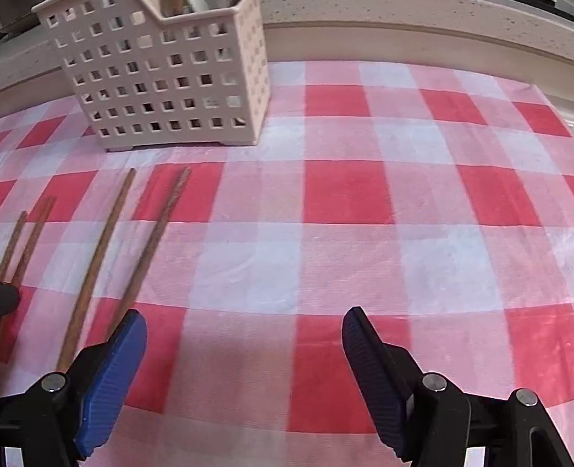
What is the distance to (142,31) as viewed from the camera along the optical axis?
17.4cm

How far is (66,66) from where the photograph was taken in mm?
192

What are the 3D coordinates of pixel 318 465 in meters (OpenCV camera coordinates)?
(0.016, 0.097, 0.119)

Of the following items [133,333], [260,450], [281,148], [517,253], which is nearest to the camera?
[133,333]

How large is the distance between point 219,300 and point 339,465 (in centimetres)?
10.2

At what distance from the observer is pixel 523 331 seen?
0.145 meters

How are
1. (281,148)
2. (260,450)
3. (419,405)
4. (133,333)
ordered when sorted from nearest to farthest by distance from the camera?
(419,405)
(133,333)
(260,450)
(281,148)

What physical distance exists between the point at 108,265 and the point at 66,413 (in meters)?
0.145

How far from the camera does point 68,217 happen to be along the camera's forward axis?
0.219m

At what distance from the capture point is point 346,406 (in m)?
0.135

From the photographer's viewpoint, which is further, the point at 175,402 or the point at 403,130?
the point at 403,130

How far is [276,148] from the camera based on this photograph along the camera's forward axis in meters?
0.247

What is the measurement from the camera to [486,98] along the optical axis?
28.8cm

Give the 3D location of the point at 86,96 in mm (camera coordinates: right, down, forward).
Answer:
(-157, -111, 220)

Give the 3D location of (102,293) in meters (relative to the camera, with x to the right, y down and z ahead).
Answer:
(-0.108, 0.036, 0.176)

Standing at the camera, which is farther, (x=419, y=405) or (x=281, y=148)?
(x=281, y=148)

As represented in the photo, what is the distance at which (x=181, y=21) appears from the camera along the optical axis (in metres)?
0.168

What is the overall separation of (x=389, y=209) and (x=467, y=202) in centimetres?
5.8

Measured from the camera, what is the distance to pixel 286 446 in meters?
0.125

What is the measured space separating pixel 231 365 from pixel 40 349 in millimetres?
118

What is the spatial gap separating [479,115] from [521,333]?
0.210 m

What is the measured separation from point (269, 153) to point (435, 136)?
13.5 centimetres

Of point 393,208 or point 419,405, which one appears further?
point 393,208
